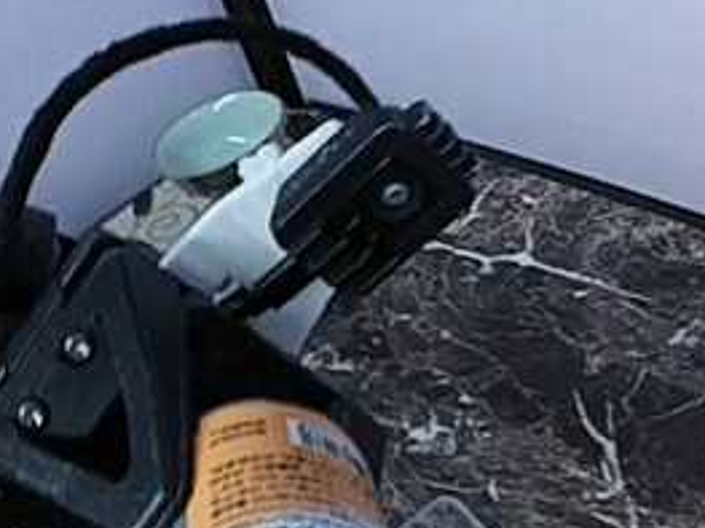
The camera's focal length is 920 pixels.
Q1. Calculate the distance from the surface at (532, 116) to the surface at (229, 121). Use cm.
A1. About 26.4 centimetres.

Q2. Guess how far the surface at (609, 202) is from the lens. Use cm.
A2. About 66.5 centimetres.

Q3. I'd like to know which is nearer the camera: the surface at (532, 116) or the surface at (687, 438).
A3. The surface at (687, 438).

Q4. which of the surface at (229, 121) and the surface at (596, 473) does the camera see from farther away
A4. The surface at (229, 121).

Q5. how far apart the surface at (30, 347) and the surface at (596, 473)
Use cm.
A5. About 35.9 centimetres.

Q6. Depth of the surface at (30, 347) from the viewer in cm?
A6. About 22.9 centimetres.

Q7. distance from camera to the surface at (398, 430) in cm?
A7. About 56.1 centimetres.

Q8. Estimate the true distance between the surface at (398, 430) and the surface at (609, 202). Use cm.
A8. About 24.5 centimetres.

